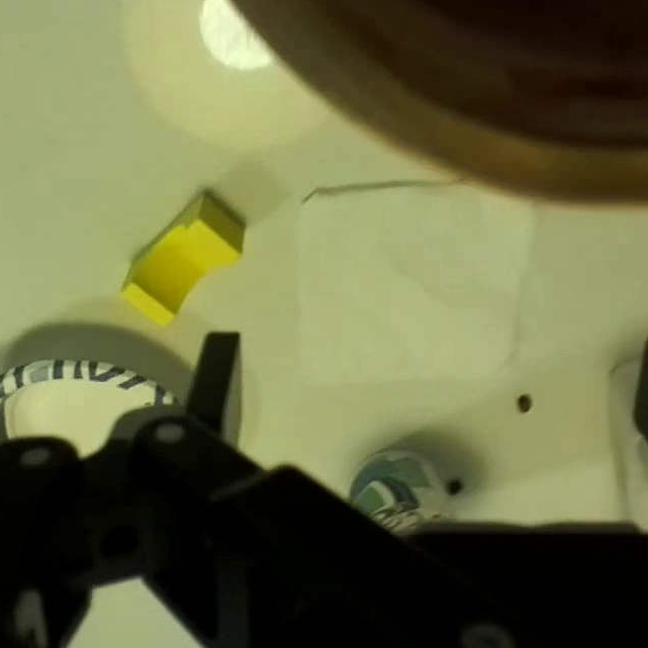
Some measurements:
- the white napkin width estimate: 12.4 cm
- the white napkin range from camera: 40.9 cm
